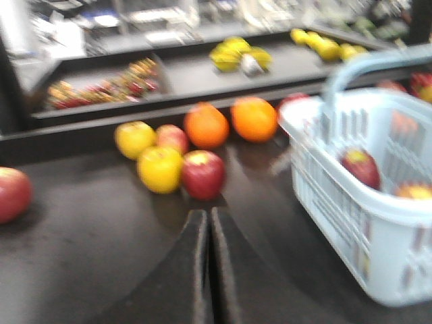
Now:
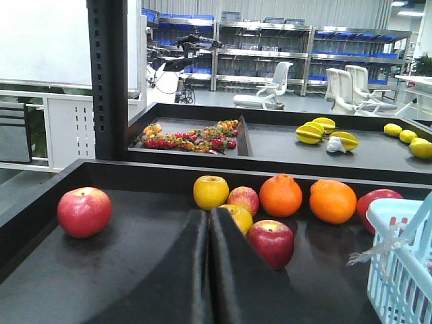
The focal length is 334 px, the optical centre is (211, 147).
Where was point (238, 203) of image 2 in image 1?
[166, 145]
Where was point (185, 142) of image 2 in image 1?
[101, 95]
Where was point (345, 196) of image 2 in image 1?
[266, 113]
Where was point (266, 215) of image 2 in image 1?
[196, 149]
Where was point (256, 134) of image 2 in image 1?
[175, 71]
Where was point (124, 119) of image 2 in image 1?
[16, 87]
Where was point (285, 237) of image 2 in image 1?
[216, 165]
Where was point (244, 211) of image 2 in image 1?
[173, 152]
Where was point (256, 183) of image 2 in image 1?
[181, 121]
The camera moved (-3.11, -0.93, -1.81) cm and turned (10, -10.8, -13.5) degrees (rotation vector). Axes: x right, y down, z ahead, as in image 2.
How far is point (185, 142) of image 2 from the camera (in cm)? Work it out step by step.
Same point in image 1: (101, 95)
Lens distortion: small
Without the rotation = (101, 95) rotated by (-10, 10.8, 13.5) degrees = (176, 139)
Shift in x = 176 - 185 = -9 px, too small to triangulate
Depth by eye ≈ 117.5 cm
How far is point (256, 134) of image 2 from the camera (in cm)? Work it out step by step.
Same point in image 1: (175, 71)
Lens distortion: small
Without the rotation = (175, 71) rotated by (-10, 10.8, 13.5) degrees = (249, 131)
Shift in x = 249 - 256 = -7 px, too small to triangulate
Depth by eye ≈ 141.6 cm
